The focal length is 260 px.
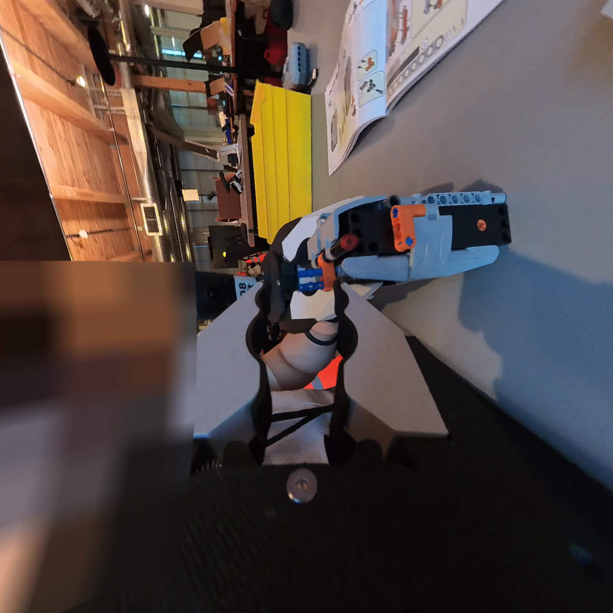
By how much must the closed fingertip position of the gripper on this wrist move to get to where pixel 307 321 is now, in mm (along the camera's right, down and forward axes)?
(2, 26, 61)

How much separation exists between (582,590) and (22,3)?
634.8cm

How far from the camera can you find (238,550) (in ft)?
0.139

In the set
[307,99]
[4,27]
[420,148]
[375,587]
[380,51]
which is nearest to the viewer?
[375,587]

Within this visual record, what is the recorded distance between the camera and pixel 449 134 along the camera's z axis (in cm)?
19.3

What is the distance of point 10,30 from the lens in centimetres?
304.5

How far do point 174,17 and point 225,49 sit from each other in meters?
3.739

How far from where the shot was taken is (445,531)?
1.74 inches

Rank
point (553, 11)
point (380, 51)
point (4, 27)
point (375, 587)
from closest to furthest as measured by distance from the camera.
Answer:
point (375, 587)
point (553, 11)
point (380, 51)
point (4, 27)

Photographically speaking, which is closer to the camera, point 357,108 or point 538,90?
point 538,90

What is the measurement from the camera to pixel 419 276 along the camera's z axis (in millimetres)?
144

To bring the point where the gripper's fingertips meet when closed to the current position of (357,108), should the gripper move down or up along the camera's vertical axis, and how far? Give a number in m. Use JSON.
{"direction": "up", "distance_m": 0.205}

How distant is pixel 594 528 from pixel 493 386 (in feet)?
0.251

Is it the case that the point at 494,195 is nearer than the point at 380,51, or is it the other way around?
the point at 494,195

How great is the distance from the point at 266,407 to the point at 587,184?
0.174 metres

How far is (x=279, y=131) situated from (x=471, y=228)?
465 millimetres

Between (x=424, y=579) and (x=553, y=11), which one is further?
(x=553, y=11)

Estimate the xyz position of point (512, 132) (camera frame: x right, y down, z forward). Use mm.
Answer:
(120, -102, 150)

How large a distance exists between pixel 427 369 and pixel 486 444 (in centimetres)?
2.4

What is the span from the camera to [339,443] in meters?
0.311

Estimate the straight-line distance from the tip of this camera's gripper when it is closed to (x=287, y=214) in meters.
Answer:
0.423

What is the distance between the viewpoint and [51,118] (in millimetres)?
3700

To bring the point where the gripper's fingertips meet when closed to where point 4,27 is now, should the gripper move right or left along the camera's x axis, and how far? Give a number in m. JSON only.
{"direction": "left", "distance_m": 3.457}

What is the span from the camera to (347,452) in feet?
0.968

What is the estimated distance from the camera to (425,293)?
235mm

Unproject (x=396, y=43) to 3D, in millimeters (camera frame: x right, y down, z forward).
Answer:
(79, -232, 226)

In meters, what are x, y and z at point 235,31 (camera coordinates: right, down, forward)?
(-0.683, -2.640, 2.471)
